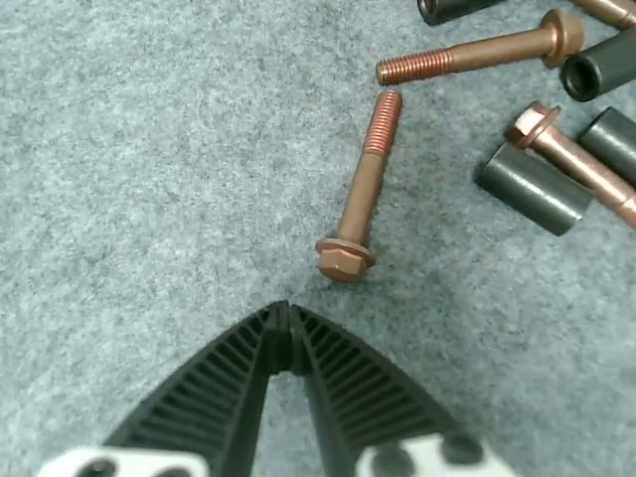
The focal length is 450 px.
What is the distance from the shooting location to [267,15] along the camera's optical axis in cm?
18.9

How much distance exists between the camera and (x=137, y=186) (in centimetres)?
17.0

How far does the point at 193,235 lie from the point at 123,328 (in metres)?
0.040

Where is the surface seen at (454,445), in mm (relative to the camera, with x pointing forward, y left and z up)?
(76, -23, -35)

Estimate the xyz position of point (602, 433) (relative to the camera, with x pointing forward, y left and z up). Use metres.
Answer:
(0.141, -0.090, -0.062)

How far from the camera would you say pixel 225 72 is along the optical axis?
18.2cm

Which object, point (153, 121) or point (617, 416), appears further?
point (153, 121)

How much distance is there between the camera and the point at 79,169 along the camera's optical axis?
6.81 inches

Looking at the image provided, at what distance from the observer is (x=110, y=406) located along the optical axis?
0.149 metres

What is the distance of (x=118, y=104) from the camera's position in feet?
0.591

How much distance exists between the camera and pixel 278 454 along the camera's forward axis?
14.3 centimetres

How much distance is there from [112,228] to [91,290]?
0.024 metres

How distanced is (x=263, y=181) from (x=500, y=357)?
0.103 meters

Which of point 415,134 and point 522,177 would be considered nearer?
point 522,177

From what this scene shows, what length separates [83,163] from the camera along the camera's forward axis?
0.570 ft

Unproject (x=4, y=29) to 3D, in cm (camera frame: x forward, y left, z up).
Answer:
(19.3, 13.6, 9.1)

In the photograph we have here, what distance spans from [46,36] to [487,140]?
0.187 meters

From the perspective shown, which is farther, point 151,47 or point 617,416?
point 151,47

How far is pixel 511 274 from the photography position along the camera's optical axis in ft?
0.512

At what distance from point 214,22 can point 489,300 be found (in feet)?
0.511
